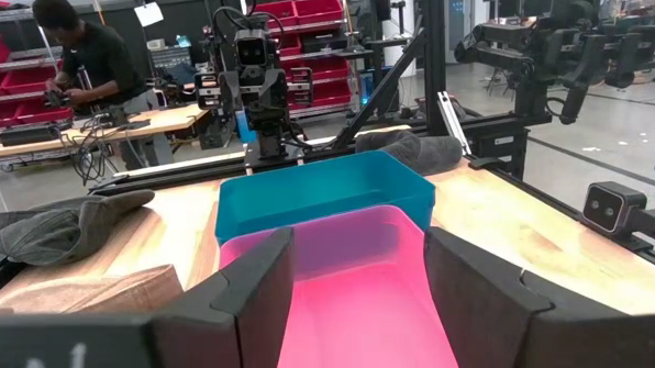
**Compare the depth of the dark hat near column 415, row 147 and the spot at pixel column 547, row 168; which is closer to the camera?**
The dark hat near column 415, row 147

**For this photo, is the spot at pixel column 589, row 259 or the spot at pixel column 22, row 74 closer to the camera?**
The spot at pixel column 589, row 259

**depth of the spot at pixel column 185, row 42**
4.56 metres

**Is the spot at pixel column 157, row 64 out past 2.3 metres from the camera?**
Yes

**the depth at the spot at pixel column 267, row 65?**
0.58 metres

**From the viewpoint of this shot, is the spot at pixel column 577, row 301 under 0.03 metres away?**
No

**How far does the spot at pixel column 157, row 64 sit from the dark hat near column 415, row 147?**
4.80 metres

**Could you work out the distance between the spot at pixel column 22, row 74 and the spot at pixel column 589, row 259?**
4.93 metres

